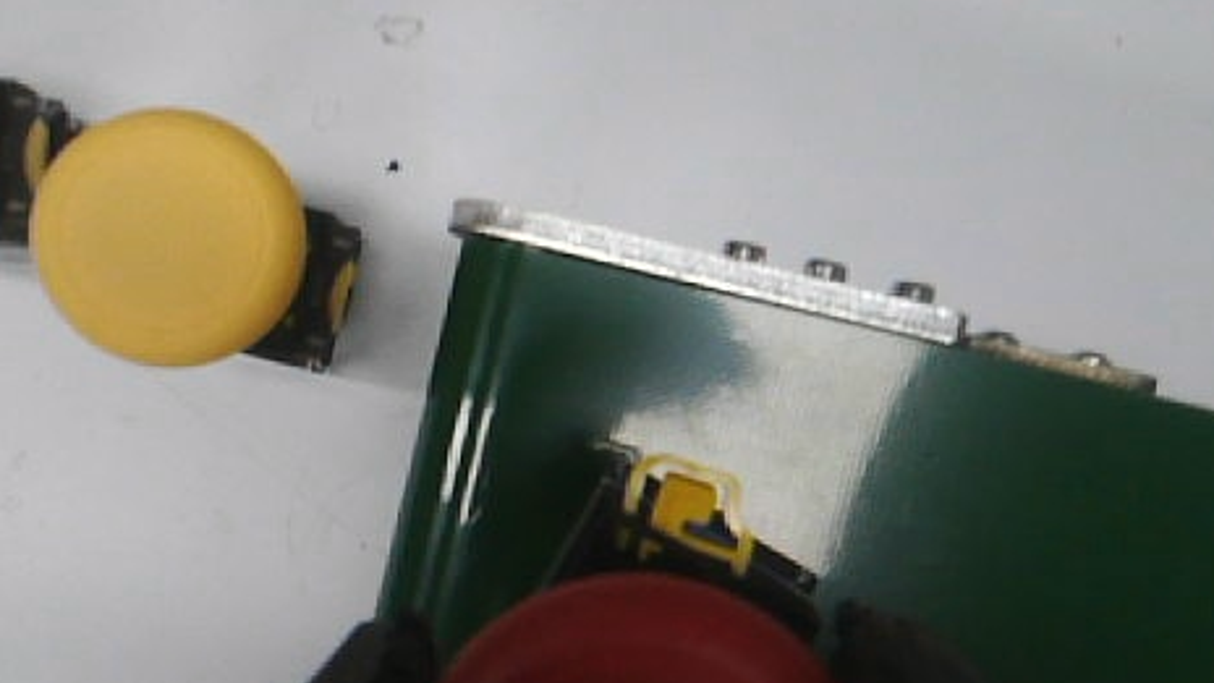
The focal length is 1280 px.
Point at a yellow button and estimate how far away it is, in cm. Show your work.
Position in the image: (168, 223)
Opposite edges: (32, 238), (304, 238)
Apparent size = 304 - 32 = 272 px
Actual size ~ 3.8 cm
Depth = focal length * actual size / apparent size = 1280 * 3.8 / 272 = 17.9 cm
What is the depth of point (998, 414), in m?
0.20
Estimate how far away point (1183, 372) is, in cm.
27.6
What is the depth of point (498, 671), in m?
0.11
